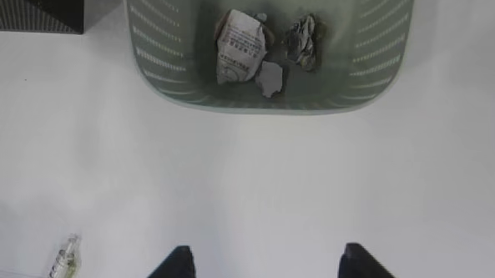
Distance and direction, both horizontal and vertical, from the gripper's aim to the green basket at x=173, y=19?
left by 0.060m / up by 0.050m
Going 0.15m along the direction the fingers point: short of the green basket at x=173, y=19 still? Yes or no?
yes
